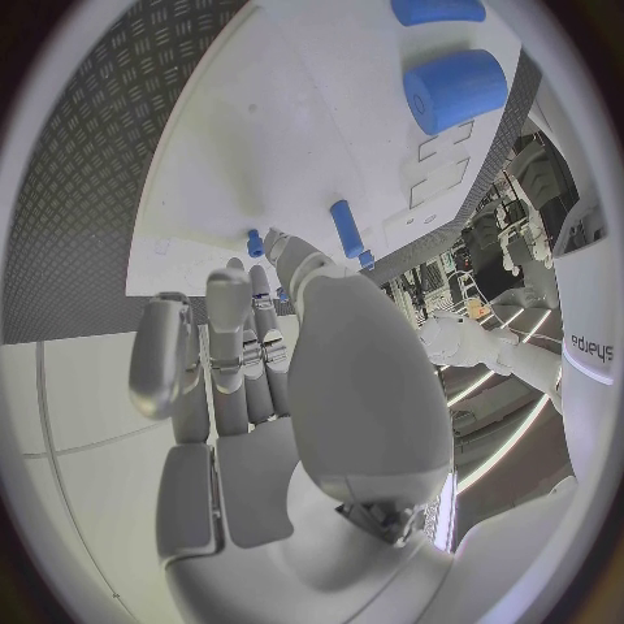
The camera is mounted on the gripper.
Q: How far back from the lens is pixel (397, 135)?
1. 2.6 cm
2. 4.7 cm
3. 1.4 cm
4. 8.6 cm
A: 4
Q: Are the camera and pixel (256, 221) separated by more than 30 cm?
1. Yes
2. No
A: 2
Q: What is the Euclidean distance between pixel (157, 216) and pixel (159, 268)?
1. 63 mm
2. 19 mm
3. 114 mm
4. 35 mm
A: 1
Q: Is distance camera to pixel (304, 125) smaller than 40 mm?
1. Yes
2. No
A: 2
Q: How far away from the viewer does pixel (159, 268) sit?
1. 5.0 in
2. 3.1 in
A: 1
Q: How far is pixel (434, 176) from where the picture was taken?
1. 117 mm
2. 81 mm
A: 1
